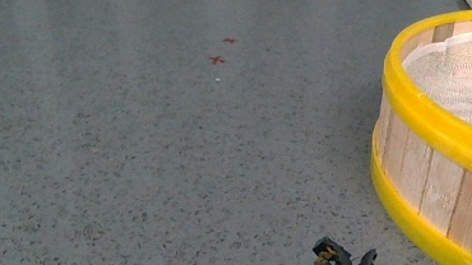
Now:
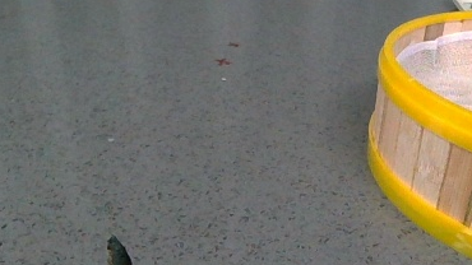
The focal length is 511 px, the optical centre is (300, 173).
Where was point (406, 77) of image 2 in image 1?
[414, 90]
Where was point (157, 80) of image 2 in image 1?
[147, 81]
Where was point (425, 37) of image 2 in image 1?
[434, 38]
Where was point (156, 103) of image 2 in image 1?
[144, 108]
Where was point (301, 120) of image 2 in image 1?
[300, 127]
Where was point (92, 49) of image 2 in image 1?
[79, 44]
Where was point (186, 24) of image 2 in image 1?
[180, 17]
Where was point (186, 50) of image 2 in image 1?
[179, 46]
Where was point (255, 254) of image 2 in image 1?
out of view
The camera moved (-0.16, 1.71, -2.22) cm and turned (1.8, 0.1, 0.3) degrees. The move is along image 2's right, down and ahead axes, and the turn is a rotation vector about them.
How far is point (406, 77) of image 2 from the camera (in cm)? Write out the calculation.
Match in image 1: (414, 90)
Lens distortion: small
With the camera's turn undone = (414, 90) rotated by (-1.8, -0.1, -0.3) degrees = (412, 106)
Disparity in y = 106 - 77 = 29 px
Pixels from centre = 106 - 173 = -67 px
Depth = (focal length * move down - pixels from centre * move ahead) / disparity = (511 * 1.71 - (-67) * (-2.22)) / 29 = (873.81 - 148.74) / 29 = 725.07 / 29 = 25.0 cm
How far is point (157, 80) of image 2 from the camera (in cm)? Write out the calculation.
Match in image 1: (147, 81)
Lens distortion: small
With the camera's turn undone = (147, 81) rotated by (-1.8, -0.1, -0.3) degrees = (146, 98)
Disparity in y = 98 - 80 = 18 px
Pixels from centre = 98 - 173 = -75 px
Depth = (focal length * move down - pixels from centre * move ahead) / disparity = (511 * 1.71 - (-75) * (-2.22)) / 18 = (873.81 - 166.5) / 18 = 707.31 / 18 = 39.3 cm
